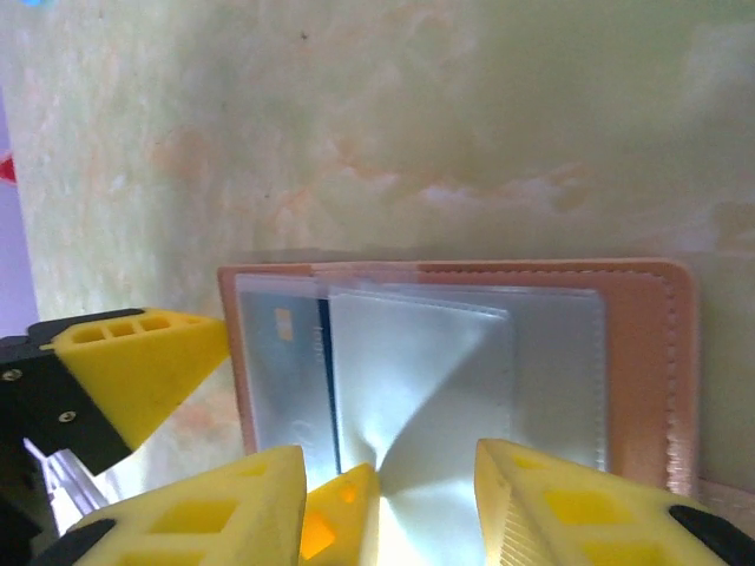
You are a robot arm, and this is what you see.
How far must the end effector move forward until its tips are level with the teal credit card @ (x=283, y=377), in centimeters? 6.7
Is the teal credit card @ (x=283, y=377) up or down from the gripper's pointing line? down
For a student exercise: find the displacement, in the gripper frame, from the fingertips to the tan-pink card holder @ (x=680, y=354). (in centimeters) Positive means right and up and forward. [5.3, 2.5, 0.1]
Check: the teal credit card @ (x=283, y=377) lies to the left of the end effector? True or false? true
